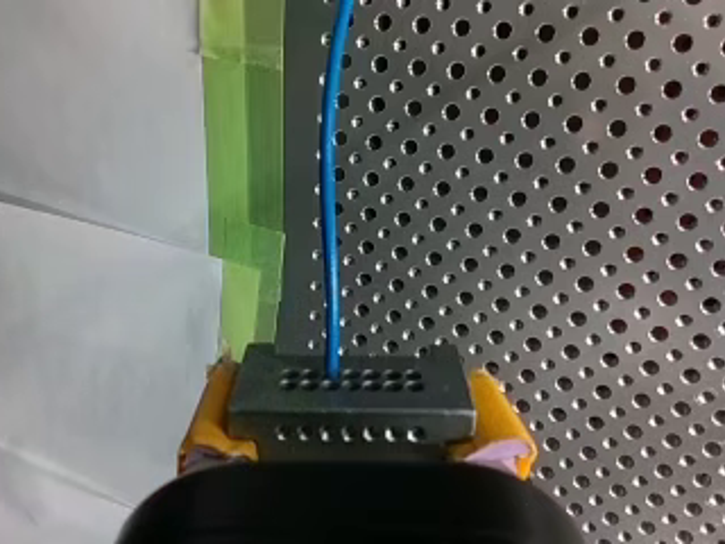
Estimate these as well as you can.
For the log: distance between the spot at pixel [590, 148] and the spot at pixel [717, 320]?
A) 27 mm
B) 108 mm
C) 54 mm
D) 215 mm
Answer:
B)
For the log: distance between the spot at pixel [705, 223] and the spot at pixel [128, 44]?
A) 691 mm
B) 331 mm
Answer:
B)
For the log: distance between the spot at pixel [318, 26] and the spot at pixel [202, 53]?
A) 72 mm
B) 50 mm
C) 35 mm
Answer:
A)
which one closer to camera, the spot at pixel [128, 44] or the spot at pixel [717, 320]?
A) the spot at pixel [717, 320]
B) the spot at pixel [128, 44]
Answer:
A)
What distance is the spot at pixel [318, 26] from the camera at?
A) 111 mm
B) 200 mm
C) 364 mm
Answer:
C)
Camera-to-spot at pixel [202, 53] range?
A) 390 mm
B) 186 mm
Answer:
A)
